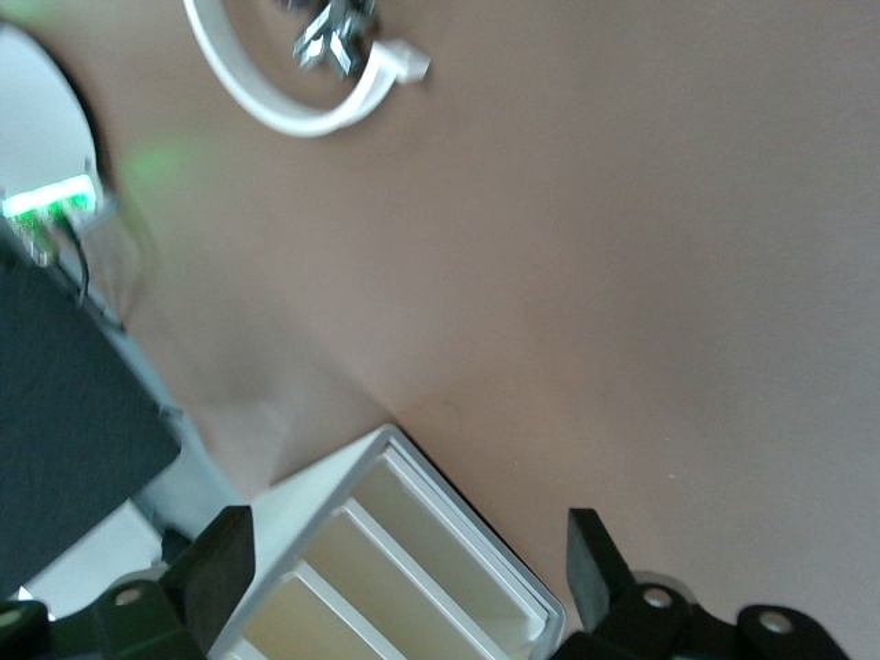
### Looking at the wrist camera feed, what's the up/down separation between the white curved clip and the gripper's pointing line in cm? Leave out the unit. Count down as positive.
-20

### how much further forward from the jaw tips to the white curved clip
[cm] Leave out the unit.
15

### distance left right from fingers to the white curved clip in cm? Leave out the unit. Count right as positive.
-2

